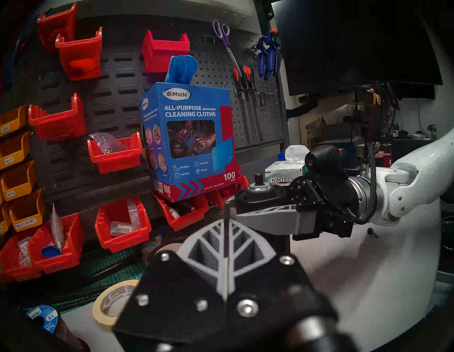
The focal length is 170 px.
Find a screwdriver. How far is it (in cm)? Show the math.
Position in the image: (248, 72)
Endpoints: (247, 66), (257, 127)
Size in pixels = sqrt((257 - 247)**2 + (127 - 66)**2) = 62 px
True size ~ 24.8 cm
Distance from the camera = focal length * true size / size in pixels = 170 * 24.8 / 62 = 68.0 cm
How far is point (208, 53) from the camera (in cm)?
58.7
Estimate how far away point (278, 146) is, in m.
0.853
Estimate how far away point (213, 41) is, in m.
0.591
